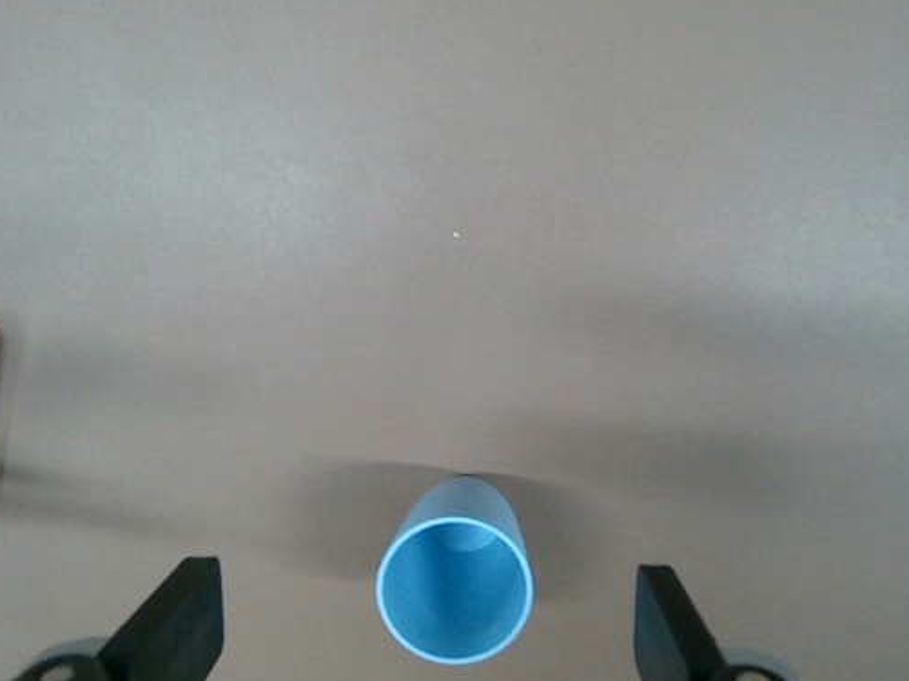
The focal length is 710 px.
Q: From fingertips to the light blue cup at x=454, y=582, what's the distance? (Unit: metres) Digits only.
A: 0.279
